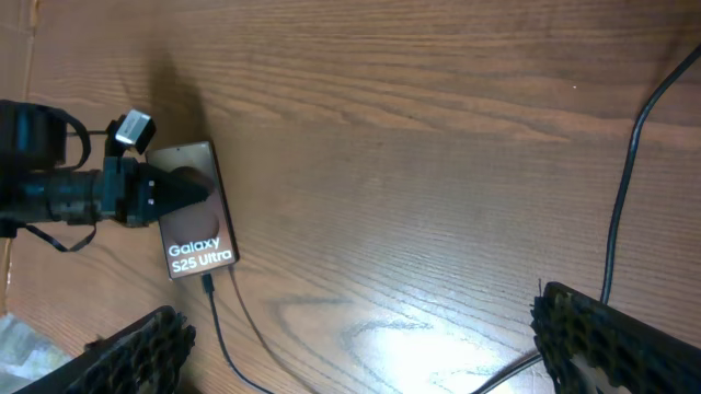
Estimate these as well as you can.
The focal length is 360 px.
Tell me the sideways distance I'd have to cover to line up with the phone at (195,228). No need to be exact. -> Best guess: 19 centimetres to the left.
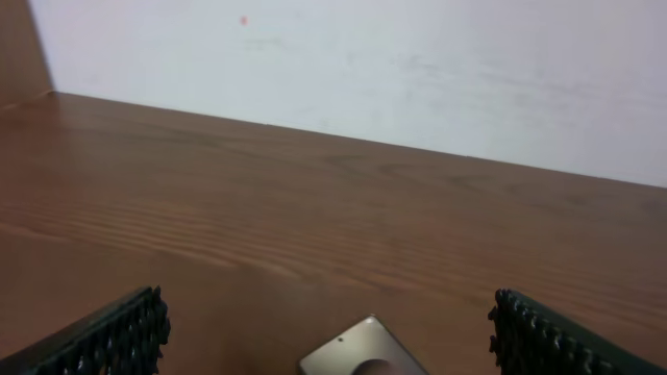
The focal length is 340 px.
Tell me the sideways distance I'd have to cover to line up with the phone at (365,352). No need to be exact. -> Best guess: 2 centimetres to the right.
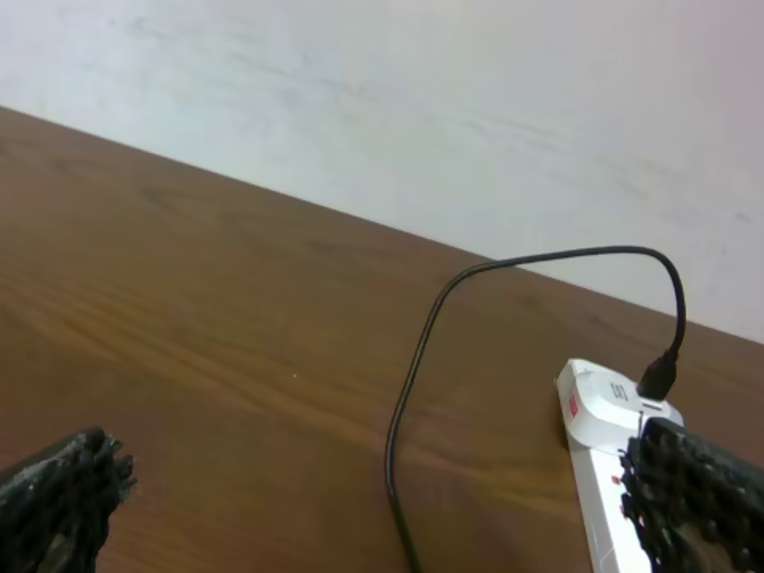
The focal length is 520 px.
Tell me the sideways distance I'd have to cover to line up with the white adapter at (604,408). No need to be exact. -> Best guess: 15 centimetres to the right.
